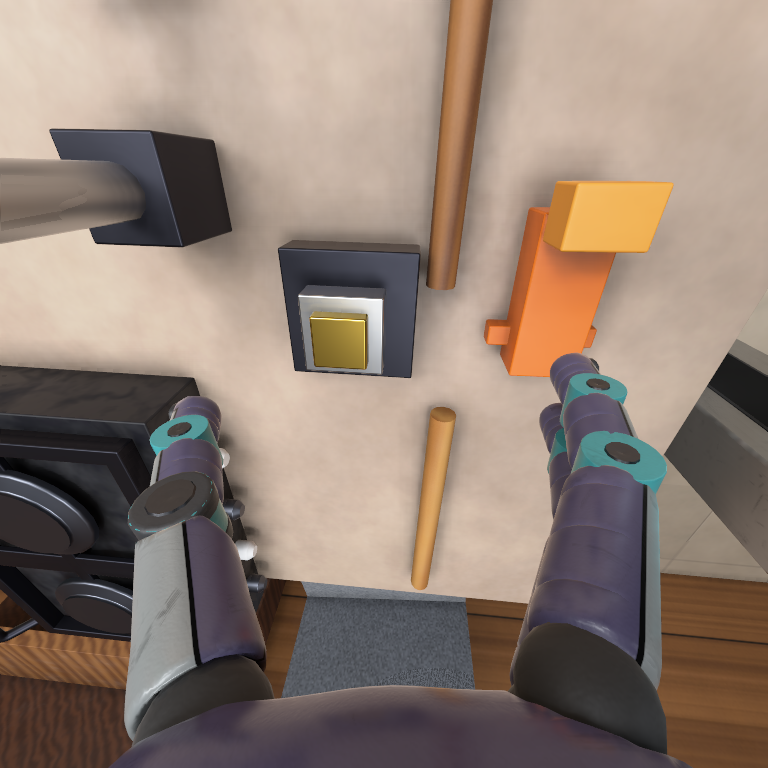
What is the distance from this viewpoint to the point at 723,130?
250 millimetres

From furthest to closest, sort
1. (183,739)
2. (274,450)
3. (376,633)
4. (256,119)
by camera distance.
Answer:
(376,633) → (274,450) → (256,119) → (183,739)

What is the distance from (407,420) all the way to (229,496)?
306 millimetres

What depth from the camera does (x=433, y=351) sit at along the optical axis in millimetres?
366

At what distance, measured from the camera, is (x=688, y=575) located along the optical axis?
66.86 inches

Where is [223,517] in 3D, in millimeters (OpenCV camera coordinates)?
(-38, 32, 81)

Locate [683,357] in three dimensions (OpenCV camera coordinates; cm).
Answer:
(30.6, -2.7, 34.6)

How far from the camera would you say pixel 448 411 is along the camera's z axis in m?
0.395

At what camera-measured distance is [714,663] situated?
1393mm

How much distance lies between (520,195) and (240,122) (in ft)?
0.772

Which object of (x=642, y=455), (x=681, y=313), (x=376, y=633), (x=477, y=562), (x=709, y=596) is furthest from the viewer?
(x=709, y=596)

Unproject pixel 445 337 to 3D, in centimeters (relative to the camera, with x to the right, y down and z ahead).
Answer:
(6.5, -4.9, 35.6)

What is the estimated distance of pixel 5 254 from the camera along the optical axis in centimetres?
34.8

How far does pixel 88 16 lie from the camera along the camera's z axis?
0.246 m

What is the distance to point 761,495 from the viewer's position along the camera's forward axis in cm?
39.4

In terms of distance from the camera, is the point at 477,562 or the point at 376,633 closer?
the point at 477,562

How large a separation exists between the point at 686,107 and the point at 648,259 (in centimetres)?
10.6

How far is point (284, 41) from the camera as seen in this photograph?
0.803 feet

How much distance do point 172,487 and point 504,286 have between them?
318 millimetres

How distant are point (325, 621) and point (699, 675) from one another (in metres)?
1.524

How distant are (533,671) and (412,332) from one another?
11.20 inches

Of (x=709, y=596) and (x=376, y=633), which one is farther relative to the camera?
(x=709, y=596)

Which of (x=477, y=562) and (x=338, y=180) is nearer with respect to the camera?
(x=338, y=180)
